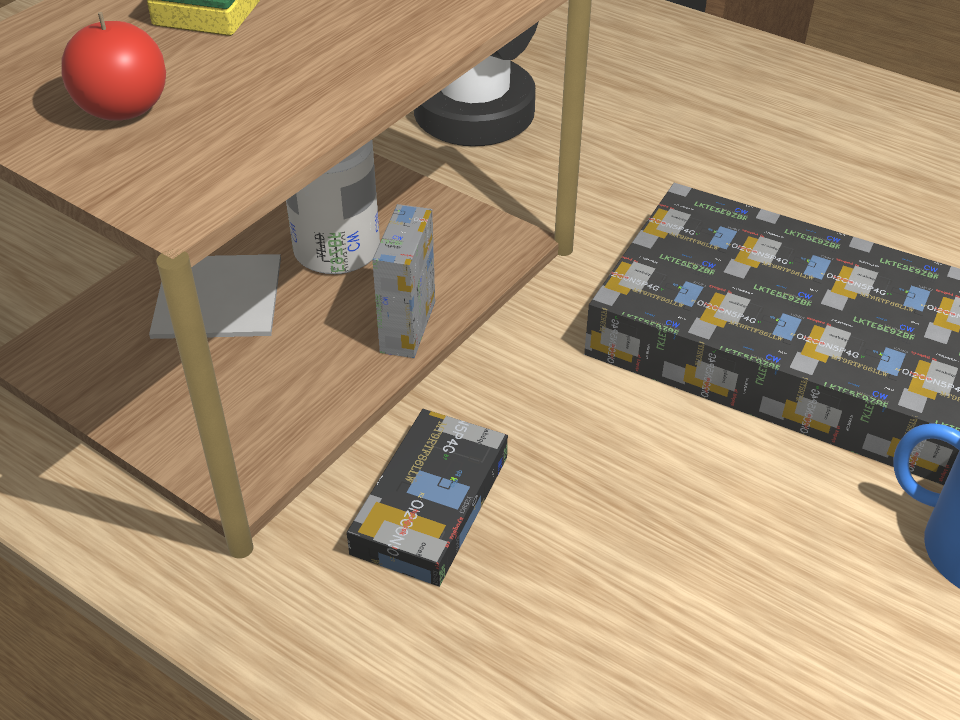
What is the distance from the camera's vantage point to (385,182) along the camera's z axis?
3.521 ft

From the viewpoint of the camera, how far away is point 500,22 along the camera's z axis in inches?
31.36

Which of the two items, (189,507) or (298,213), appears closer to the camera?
(189,507)

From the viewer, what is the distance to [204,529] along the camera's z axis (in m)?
0.809

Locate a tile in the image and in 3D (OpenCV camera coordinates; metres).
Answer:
[229,296], at (-0.204, -0.052, 0.954)

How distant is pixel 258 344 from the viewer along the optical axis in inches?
36.28

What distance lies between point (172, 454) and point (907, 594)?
514 mm

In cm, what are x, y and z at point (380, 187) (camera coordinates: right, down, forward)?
(-9.1, -15.7, 106.8)

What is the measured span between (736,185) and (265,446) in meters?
0.516

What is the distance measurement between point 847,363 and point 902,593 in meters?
0.169

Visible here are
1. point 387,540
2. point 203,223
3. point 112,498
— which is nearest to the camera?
point 203,223

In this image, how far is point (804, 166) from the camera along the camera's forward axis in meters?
1.114

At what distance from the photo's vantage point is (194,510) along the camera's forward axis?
2.657 ft

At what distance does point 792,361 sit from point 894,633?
203 millimetres

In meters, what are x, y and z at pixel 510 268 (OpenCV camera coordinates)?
(0.026, -0.077, 0.988)

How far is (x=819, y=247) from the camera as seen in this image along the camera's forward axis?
3.088 ft

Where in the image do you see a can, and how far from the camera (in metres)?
(337, 216), 0.935 metres

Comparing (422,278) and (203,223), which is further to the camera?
(422,278)

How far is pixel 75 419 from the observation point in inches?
34.04
